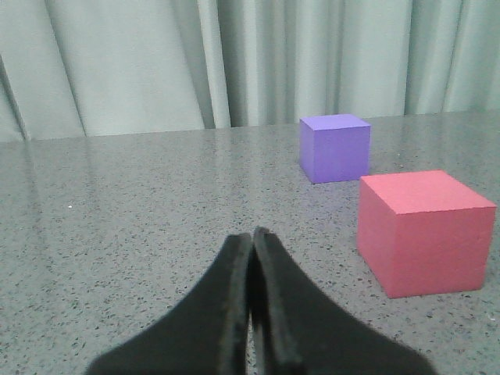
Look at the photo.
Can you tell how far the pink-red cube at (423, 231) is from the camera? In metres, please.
Roughly 0.223 m.

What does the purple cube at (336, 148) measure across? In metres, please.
Roughly 0.081 m.

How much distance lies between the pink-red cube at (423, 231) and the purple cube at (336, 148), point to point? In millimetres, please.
Roughly 185 mm.

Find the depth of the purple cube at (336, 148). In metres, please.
Roughly 0.399 m.

